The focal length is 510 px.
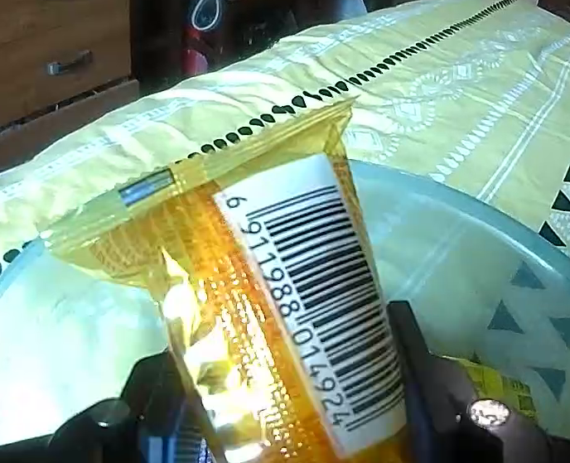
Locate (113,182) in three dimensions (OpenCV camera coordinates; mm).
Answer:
(-153, -42, 437)

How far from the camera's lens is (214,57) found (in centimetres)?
127.8

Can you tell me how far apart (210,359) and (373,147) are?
47.3cm

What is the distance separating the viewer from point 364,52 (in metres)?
0.698

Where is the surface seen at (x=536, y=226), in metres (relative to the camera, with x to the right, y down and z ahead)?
(0.261, -0.002, 0.486)

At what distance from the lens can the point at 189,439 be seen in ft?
0.273

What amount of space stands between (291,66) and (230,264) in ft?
1.925

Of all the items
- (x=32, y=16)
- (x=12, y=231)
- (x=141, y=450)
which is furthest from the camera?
(x=32, y=16)

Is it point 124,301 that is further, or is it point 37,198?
point 37,198

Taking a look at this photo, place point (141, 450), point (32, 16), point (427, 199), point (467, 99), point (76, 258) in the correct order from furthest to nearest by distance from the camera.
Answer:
1. point (32, 16)
2. point (467, 99)
3. point (427, 199)
4. point (76, 258)
5. point (141, 450)

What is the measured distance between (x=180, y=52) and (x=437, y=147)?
96.8cm

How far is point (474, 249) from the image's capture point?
1.031ft

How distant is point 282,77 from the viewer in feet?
1.991

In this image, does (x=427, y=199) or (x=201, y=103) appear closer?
(x=427, y=199)

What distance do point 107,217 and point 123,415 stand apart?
0.038 meters

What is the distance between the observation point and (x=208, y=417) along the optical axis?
0.277 ft

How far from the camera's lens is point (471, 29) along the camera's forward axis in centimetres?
86.3

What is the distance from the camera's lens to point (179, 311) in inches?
3.44

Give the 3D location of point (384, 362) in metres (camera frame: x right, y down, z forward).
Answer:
(0.018, 0.024, 0.089)

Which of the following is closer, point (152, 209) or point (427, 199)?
point (152, 209)

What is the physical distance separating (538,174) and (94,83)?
3.102ft

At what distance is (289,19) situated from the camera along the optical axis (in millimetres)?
1425

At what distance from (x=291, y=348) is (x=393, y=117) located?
0.540 meters
